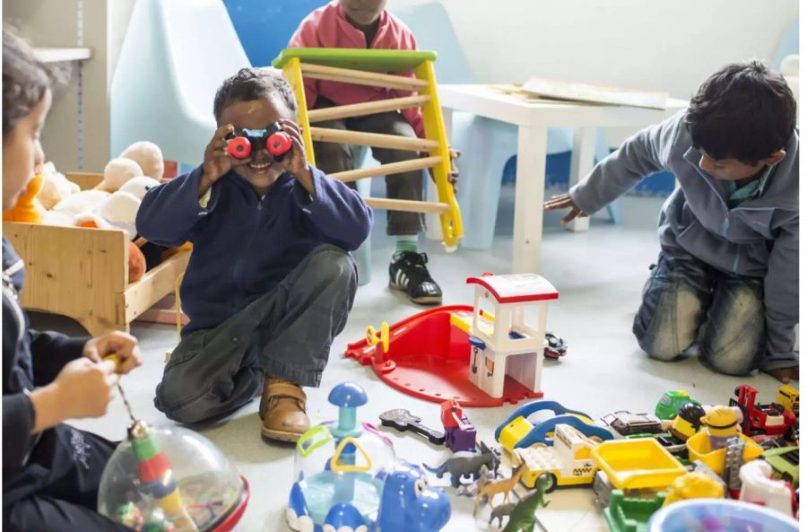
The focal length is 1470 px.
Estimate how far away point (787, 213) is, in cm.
325.8
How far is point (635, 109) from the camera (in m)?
4.040
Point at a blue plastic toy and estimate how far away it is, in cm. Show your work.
Position in the image: (543, 429)
Edges: (496, 429), (609, 431)
Apparent size = sqrt((609 - 496)**2 + (431 - 429)**2) = 113 px
Real size ~ 22.3 cm
Depth = focal length * real size / apparent size = 1470 * 22.3 / 113 = 290.1 cm
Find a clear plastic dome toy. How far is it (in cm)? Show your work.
Position in the image: (171, 484)
Edges: (103, 473), (248, 496)
Apparent size = sqrt((248 - 103)**2 + (496 - 473)**2) = 147 px
Real size ~ 24.1 cm
Depth = focal length * real size / apparent size = 1470 * 24.1 / 147 = 241.0 cm
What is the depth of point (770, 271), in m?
3.336
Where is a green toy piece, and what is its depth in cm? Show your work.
Position in the image: (358, 57)
Edges: (275, 57), (435, 59)
Apparent size = sqrt((435 - 275)**2 + (59 - 57)**2) = 160 px
Real size ~ 41.3 cm
Depth = focal length * real size / apparent size = 1470 * 41.3 / 160 = 379.4 cm
